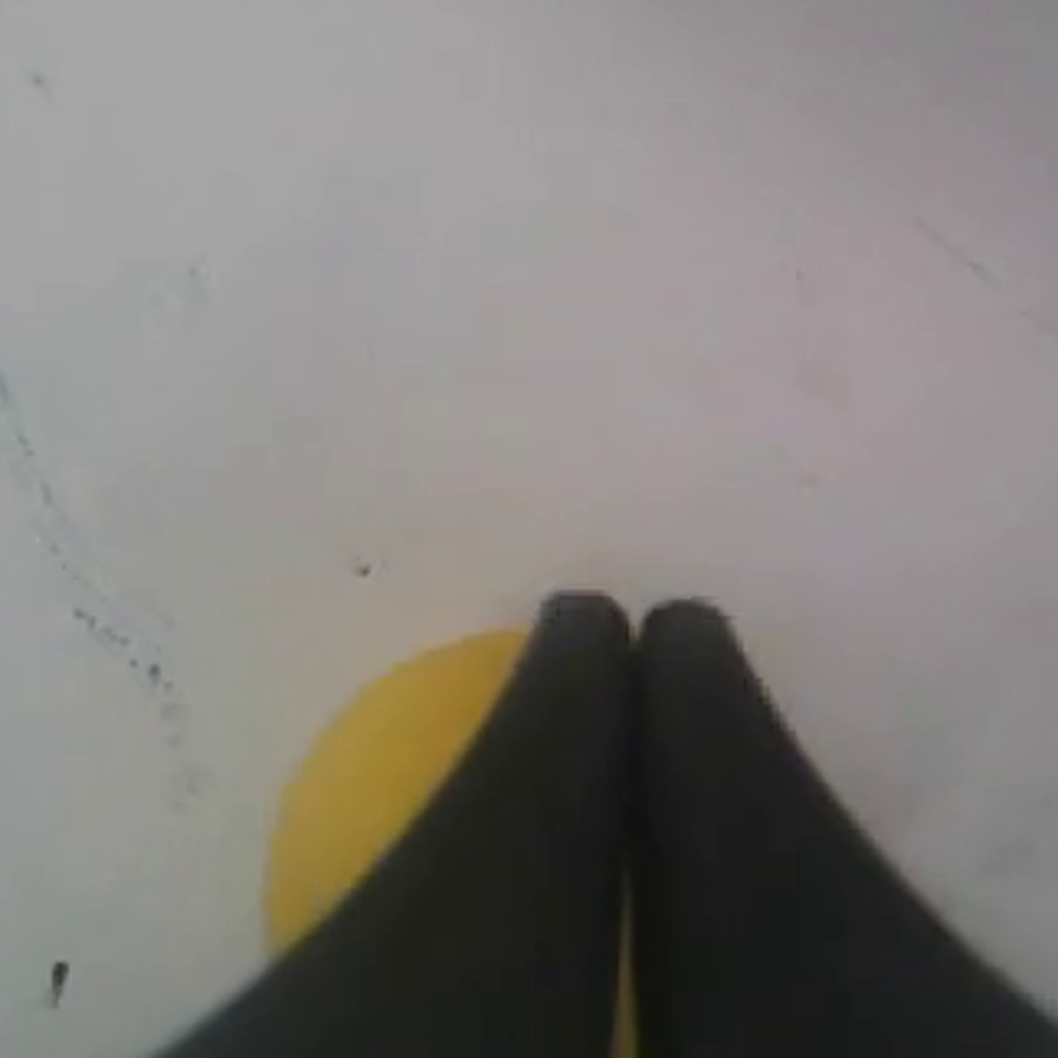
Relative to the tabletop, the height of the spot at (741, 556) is 0 centimetres.
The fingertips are 11 centimetres off the tabletop.
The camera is 23 centimetres above the tabletop.
